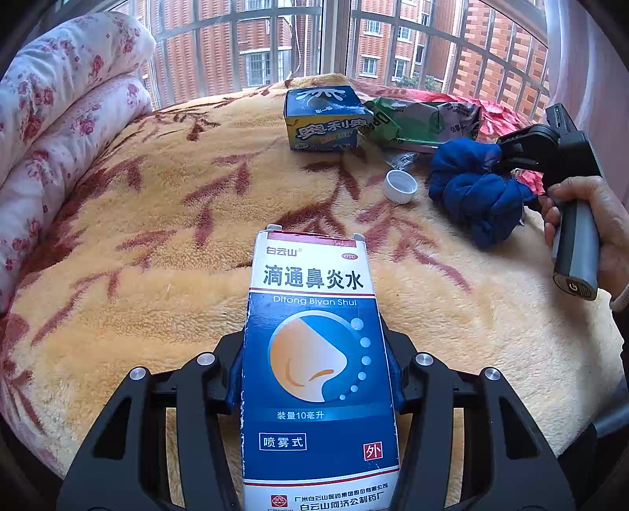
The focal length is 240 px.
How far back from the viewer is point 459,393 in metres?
0.061

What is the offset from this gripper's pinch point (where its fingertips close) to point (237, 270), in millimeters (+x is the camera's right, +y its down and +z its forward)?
(-48, -26, 13)

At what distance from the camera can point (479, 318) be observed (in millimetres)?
114

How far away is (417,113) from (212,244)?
248mm

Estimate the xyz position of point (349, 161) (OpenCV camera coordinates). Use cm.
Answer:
(3.4, -9.8, 23.7)

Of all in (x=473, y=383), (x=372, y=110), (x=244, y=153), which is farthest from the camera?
(x=244, y=153)

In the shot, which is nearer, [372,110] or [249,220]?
[249,220]

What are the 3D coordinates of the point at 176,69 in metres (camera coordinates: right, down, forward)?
(-0.407, -0.541, 0.454)

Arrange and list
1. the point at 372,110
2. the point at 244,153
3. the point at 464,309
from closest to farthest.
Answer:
1. the point at 464,309
2. the point at 372,110
3. the point at 244,153

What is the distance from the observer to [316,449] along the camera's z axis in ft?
0.179

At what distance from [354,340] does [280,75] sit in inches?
27.73

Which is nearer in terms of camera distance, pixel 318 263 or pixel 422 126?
pixel 318 263

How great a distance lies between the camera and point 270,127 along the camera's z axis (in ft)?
0.942

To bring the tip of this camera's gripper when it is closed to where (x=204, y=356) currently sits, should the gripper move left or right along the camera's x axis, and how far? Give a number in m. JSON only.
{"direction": "left", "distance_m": 0.039}

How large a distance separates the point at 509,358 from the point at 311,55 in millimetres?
661

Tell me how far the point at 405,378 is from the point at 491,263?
0.515 feet

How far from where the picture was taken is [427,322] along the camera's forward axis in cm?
11.6

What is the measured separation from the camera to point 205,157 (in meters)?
0.224

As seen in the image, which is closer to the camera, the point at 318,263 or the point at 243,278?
the point at 318,263

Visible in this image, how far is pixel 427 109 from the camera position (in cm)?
21.4

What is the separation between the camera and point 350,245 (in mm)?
105

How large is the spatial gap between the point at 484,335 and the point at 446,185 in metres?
0.141

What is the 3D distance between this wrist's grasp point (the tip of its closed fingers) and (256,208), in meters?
0.107

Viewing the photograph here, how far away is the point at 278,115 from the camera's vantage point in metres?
0.324

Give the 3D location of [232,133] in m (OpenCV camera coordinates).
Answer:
(-0.109, -0.158, 0.272)

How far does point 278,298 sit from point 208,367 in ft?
0.116

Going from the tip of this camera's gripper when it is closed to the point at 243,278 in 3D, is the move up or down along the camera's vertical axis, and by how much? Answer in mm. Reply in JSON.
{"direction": "up", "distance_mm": 21}
